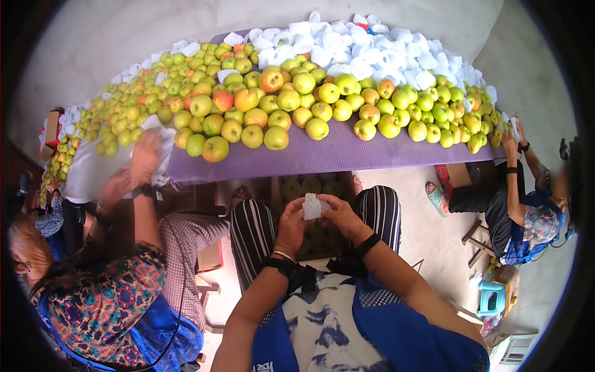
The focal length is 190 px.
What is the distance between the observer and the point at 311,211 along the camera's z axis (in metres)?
0.436

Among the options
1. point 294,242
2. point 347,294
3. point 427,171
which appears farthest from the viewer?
point 427,171

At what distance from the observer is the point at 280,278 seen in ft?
1.183

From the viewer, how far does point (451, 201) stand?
30.41 inches

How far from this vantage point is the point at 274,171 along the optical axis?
498 millimetres

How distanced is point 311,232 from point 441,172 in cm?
88.7

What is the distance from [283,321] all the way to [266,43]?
2.709ft

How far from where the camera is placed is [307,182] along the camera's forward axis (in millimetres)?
824

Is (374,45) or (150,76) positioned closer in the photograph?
(374,45)

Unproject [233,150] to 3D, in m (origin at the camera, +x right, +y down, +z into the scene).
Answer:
(-0.163, -0.096, 0.514)

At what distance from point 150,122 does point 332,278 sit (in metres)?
0.677

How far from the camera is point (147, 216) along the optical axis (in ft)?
1.119

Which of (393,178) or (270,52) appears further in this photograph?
(393,178)

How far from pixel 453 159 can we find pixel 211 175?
2.666ft

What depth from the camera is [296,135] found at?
52.1 centimetres

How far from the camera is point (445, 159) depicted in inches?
19.83

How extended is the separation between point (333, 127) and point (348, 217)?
262 mm

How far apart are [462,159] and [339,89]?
540 mm

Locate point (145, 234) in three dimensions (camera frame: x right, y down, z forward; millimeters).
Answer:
(-321, 111, 316)

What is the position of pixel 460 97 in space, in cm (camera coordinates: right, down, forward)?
(66.2, -34.3, 46.1)

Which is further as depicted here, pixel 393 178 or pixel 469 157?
pixel 393 178

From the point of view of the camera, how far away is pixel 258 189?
89.6cm

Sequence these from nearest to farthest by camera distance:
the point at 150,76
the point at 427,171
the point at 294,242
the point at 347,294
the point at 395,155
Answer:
the point at 347,294 → the point at 294,242 → the point at 395,155 → the point at 150,76 → the point at 427,171
